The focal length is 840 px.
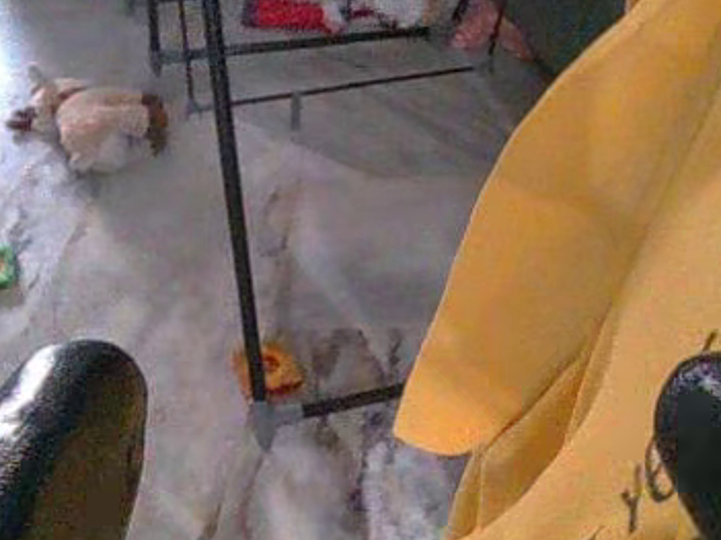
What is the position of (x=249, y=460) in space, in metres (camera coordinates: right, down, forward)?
(-0.118, 0.203, 0.885)

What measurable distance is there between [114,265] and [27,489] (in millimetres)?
1039

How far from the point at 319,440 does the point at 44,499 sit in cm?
85.9

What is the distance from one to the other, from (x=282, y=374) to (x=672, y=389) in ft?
2.813

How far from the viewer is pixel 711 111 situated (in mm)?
247

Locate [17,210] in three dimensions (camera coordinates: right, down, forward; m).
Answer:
(-0.456, -0.079, 1.123)

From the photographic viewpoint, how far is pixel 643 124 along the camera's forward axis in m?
0.300

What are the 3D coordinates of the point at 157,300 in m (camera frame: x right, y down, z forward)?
(-0.249, 0.038, 1.029)

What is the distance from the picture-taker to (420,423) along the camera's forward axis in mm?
436

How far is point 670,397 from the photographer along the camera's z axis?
9.8 cm

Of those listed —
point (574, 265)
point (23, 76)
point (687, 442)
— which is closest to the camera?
point (687, 442)

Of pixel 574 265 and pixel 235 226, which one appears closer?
pixel 574 265

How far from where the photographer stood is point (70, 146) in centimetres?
113.7

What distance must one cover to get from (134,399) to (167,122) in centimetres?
122.6

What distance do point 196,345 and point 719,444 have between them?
36.55 inches

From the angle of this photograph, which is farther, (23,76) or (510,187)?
(23,76)

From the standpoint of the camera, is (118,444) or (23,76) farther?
(23,76)

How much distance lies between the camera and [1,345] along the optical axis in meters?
0.963

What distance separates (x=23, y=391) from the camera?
7.9cm

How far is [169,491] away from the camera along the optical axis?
0.852 metres

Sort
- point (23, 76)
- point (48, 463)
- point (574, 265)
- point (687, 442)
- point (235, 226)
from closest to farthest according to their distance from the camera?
1. point (48, 463)
2. point (687, 442)
3. point (574, 265)
4. point (235, 226)
5. point (23, 76)

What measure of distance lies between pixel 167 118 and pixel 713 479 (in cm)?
125.9

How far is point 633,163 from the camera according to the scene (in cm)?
31.1
